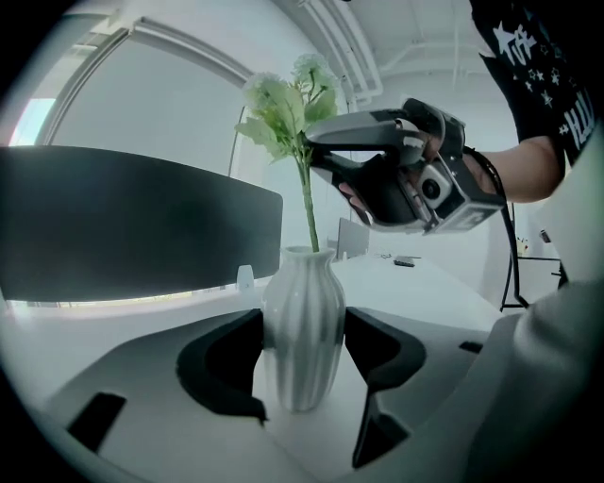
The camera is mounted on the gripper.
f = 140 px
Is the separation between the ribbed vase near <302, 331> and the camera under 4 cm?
nope

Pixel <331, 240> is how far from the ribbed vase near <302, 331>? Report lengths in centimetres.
It's about 92.0 cm.

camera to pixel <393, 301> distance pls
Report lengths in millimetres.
About 274 mm from the camera.

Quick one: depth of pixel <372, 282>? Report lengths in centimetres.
41.6 cm or so.

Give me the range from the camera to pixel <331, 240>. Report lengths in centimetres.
Depth: 96.0 cm.

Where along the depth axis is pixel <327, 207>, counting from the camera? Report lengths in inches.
34.5 in, roughly.

